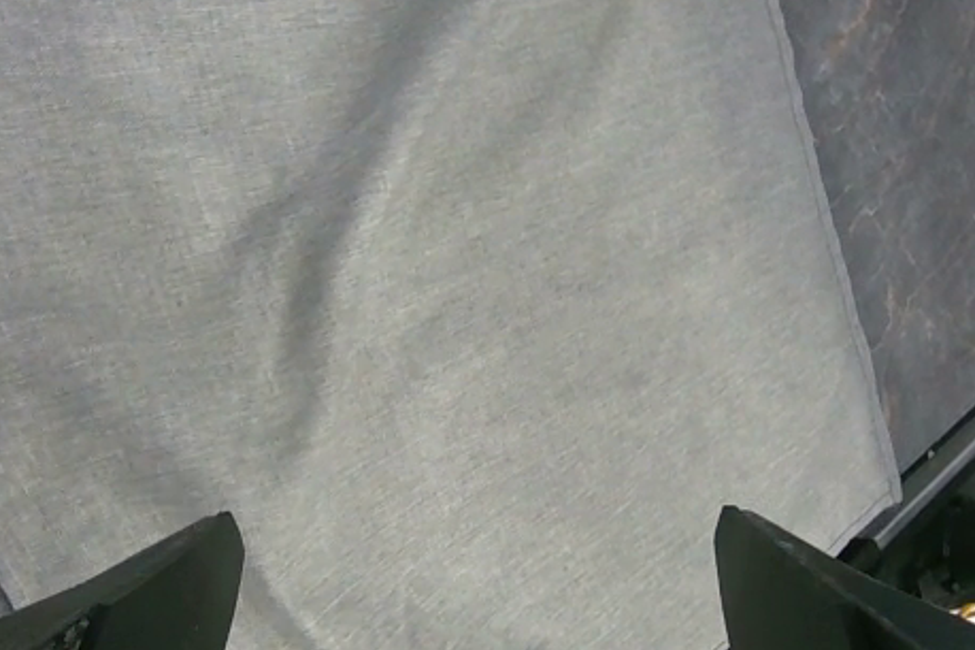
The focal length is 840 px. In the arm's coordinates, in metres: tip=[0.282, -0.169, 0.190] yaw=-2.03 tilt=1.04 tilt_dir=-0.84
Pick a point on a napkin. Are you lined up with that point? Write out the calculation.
Napkin: pixel (390, 335)
Going straight down, the gripper lands at: (213, 495)
Offset right in the picture: about 0.071 m
Offset up in the picture: about 0.064 m
Picture right, in the arm's axes = (cos(yaw), sin(yaw)) = (cos(-2.03), sin(-2.03)) = (-0.443, -0.896)
Picture up, in the arm's axes = (-sin(yaw), cos(yaw)) = (0.896, -0.443)
Move = offset right * picture right + offset up * picture up = 0.071 * (-0.443, -0.896) + 0.064 * (0.896, -0.443) = (0.026, -0.092) m
Target = tip + move = (0.282, -0.169) + (0.026, -0.092) = (0.308, -0.261) m
Length of the move = sqrt(0.026^2 + (-0.092)^2) = 0.096 m
Lined up (within 0.02 m)? 0.096 >= 0.02, so no
